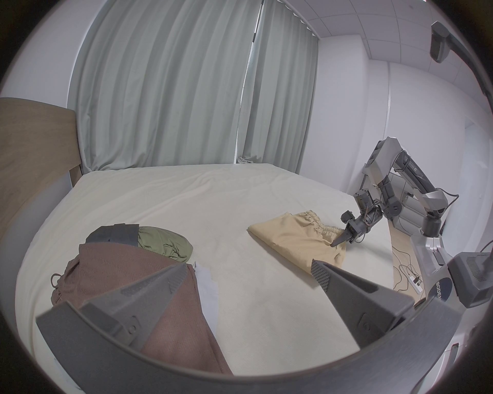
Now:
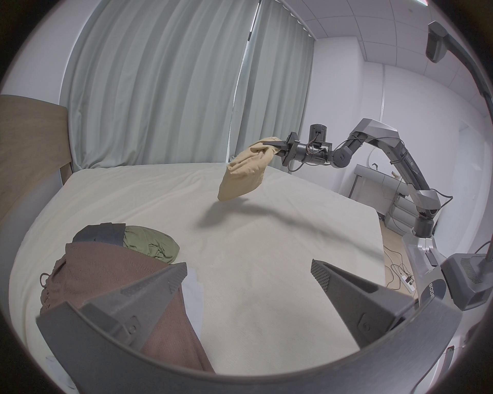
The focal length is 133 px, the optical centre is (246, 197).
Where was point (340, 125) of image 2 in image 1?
[348, 125]
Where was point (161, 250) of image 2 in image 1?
[176, 250]
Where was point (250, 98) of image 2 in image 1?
[257, 99]
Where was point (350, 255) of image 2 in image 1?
[359, 255]
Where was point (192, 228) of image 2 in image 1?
[205, 229]
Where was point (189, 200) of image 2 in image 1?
[200, 201]
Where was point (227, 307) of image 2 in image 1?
[242, 305]
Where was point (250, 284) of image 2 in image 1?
[263, 282]
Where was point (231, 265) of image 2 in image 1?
[244, 265]
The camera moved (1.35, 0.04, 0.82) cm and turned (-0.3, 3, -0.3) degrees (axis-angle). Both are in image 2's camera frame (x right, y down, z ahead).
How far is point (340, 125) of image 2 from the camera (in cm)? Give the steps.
Match in image 1: (348, 125)
Lens distortion: too large to triangulate
Depth by eye ~ 169.2 cm
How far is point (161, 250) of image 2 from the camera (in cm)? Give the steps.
Match in image 1: (176, 250)
Lens distortion: too large to triangulate
Depth by eye ~ 24.6 cm
